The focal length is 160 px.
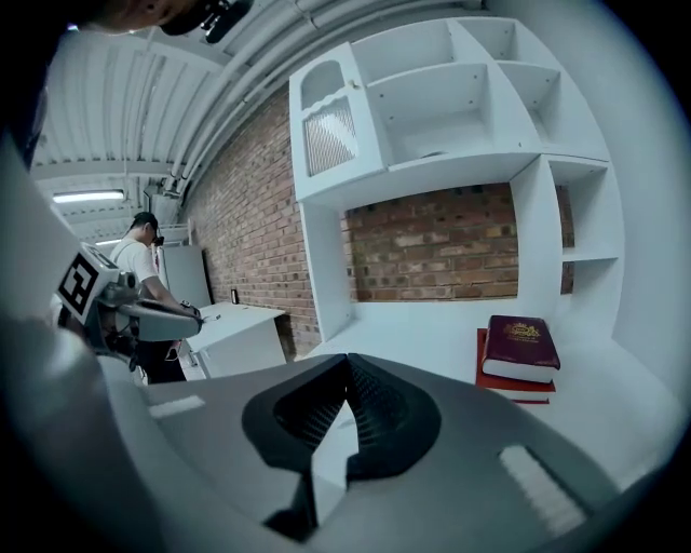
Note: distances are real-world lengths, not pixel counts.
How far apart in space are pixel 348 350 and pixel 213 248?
200.4 cm

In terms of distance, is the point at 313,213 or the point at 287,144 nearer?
the point at 313,213

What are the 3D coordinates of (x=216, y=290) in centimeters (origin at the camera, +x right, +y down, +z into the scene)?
(-166.3, 20.8, 170.9)

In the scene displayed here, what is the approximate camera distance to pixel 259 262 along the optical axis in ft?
3.75

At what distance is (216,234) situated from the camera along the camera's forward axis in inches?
58.33

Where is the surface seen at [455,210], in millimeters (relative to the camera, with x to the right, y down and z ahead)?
(410, -245, 542)

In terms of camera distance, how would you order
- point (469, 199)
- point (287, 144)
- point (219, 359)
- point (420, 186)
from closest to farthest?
1. point (420, 186)
2. point (469, 199)
3. point (219, 359)
4. point (287, 144)

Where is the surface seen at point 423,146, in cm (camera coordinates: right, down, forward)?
(28.1, -47.9, 48.9)

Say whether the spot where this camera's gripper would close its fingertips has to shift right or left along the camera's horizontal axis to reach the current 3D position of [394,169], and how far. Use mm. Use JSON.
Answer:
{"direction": "right", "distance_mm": 120}

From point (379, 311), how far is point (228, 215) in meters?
1.58

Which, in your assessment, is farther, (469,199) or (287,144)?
(287,144)

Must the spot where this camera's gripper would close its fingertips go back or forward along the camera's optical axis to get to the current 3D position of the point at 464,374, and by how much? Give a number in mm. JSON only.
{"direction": "forward", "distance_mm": 189}

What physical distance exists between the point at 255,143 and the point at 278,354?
161.6 cm

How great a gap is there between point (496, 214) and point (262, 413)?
2.535 feet

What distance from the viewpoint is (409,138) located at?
0.50 m

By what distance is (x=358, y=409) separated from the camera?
81mm

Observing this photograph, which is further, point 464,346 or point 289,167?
point 289,167

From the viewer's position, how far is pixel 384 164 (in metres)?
0.35

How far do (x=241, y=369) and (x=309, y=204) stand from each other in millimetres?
937

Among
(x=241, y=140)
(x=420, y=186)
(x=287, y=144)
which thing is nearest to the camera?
(x=420, y=186)

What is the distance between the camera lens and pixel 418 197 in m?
0.60

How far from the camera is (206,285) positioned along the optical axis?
1712 mm

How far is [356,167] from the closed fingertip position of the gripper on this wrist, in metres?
0.43

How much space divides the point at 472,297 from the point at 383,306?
0.37 m

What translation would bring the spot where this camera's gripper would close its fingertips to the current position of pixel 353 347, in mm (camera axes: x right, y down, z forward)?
(22, 190, 402)

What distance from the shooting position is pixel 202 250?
5.942 feet

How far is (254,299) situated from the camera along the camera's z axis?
1.26 meters
